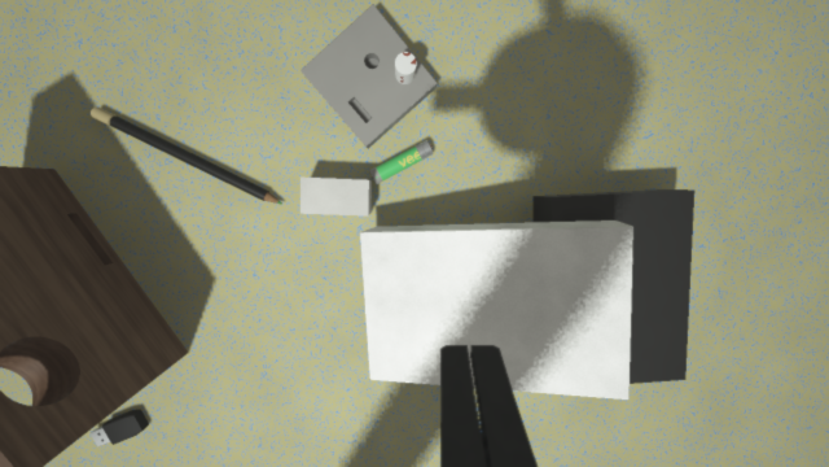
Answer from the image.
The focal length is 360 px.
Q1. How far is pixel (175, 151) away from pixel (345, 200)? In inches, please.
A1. approximately 5 inches

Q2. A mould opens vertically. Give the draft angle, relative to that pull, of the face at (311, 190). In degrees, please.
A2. approximately 90°

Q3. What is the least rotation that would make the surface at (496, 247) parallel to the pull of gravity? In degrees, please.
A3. approximately 74°

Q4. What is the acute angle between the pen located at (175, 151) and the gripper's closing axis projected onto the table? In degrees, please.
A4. approximately 28°

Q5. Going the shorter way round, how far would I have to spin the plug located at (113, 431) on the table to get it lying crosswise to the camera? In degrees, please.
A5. approximately 22°

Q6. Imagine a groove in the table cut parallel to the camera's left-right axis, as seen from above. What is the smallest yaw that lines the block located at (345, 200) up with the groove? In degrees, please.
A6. approximately 2°

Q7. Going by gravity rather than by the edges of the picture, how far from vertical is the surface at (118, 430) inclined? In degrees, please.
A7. approximately 90°

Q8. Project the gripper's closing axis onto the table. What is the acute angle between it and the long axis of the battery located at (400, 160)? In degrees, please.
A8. approximately 27°

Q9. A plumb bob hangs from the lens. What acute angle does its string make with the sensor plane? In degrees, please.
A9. approximately 82°

